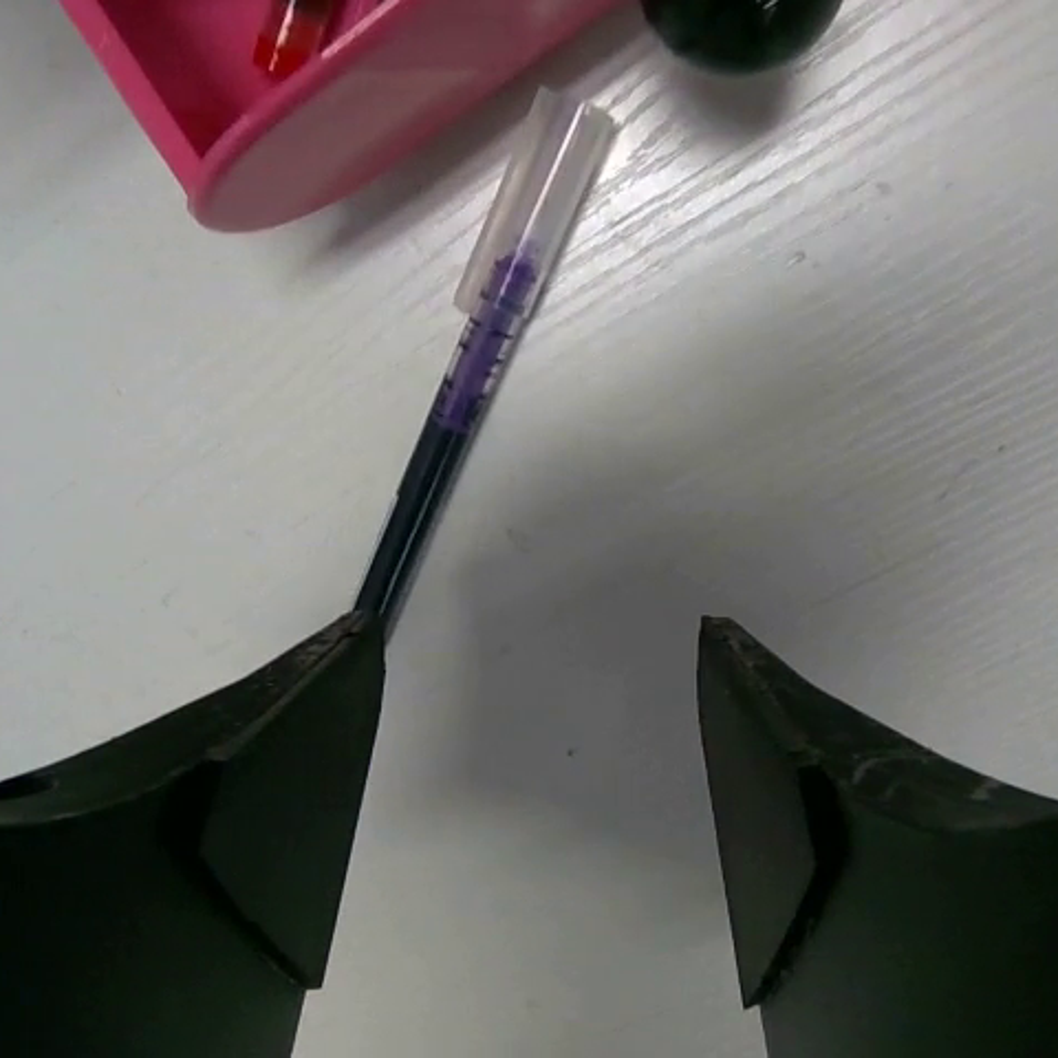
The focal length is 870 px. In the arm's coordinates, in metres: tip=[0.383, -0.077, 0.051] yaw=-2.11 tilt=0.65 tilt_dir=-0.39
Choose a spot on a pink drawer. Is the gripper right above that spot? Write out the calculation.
Pink drawer: at (351, 111)
Going straight down, the gripper lands at: (565, 572)
Error right in the picture: about -0.026 m
Error up in the picture: about 0.083 m
Picture right, in the arm's axes = (cos(yaw), sin(yaw)) = (cos(-2.11), sin(-2.11)) = (-0.513, -0.858)
Picture up, in the arm's axes = (-sin(yaw), cos(yaw)) = (0.858, -0.513)
Move = error right * picture right + error up * picture up = -0.026 * (-0.513, -0.858) + 0.083 * (0.858, -0.513) = (0.085, -0.020) m
Goal = tip + move = (0.383, -0.077) + (0.085, -0.020) = (0.468, -0.097) m
Distance to move = sqrt(0.085^2 + (-0.020)^2) = 0.087 m
Lined up (within 0.02 m)? 0.087 >= 0.02, so no
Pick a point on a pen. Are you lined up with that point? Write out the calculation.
Pen: at (457, 430)
Going straight down, the gripper lands at: (565, 572)
Error right in the picture: about -0.022 m
Error up in the picture: about 0.031 m
Picture right, in the arm's axes = (cos(yaw), sin(yaw)) = (cos(-2.11), sin(-2.11)) = (-0.513, -0.858)
Picture up, in the arm's axes = (-sin(yaw), cos(yaw)) = (0.858, -0.513)
Move = error right * picture right + error up * picture up = -0.022 * (-0.513, -0.858) + 0.031 * (0.858, -0.513) = (0.038, 0.003) m
Goal = tip + move = (0.383, -0.077) + (0.038, 0.003) = (0.421, -0.074) m
Distance to move = sqrt(0.038^2 + 0.003^2) = 0.038 m
Lined up (within 0.02 m)? 0.038 >= 0.02, so no
